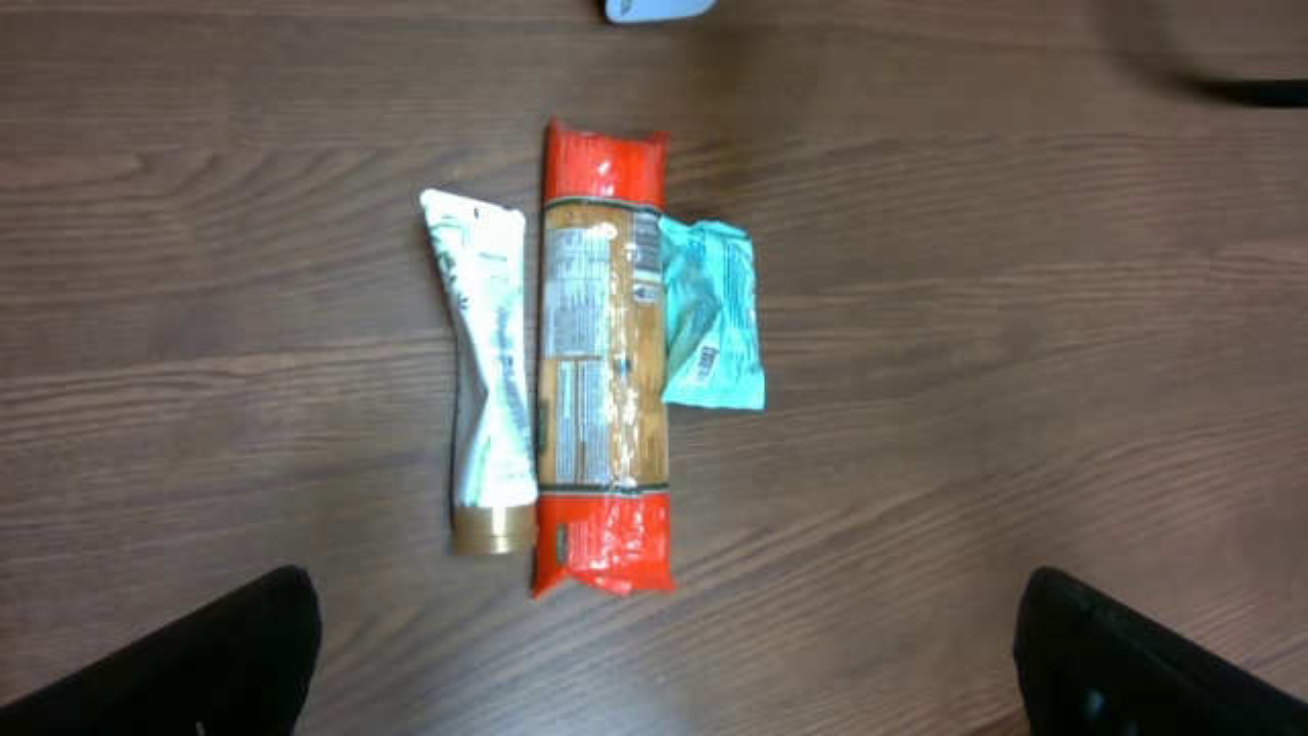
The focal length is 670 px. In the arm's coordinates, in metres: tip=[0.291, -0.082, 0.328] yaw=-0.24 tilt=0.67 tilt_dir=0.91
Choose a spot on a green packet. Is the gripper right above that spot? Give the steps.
Green packet: at (716, 360)
Where the gripper would land: (489, 503)
Gap right in the picture ≈ 0.141 m
Gap up in the picture ≈ 0.091 m
Picture right, in the arm's axes = (cos(yaw), sin(yaw)) = (cos(-0.24), sin(-0.24)) = (0.971, -0.238)
Picture up, in the arm's axes = (-sin(yaw), cos(yaw)) = (0.238, 0.971)
Move = gap right × picture right + gap up × picture up = 0.141 × (0.971, -0.238) + 0.091 × (0.238, 0.971) = (0.159, 0.055) m
Goal = tip + move = (0.291, -0.082) + (0.159, 0.055) = (0.450, -0.027) m
Distance to move = √(0.159² + 0.055²) = 0.168 m
Lined up (within 0.02 m)? 0.168 ≥ 0.02, so no
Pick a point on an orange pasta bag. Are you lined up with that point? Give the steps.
Orange pasta bag: at (601, 411)
Where the gripper would land: (489, 503)
Gap right in the picture ≈ 0.064 m
Gap up in the picture ≈ 0.055 m
Picture right, in the arm's axes = (cos(yaw), sin(yaw)) = (cos(-0.24), sin(-0.24)) = (0.971, -0.238)
Picture up, in the arm's axes = (-sin(yaw), cos(yaw)) = (0.238, 0.971)
Move = gap right × picture right + gap up × picture up = 0.064 × (0.971, -0.238) + 0.055 × (0.238, 0.971) = (0.075, 0.038) m
Goal = tip + move = (0.291, -0.082) + (0.075, 0.038) = (0.366, -0.044) m
Distance to move = √(0.075² + 0.038²) = 0.084 m
Lined up (within 0.02 m)? 0.084 ≥ 0.02, so no
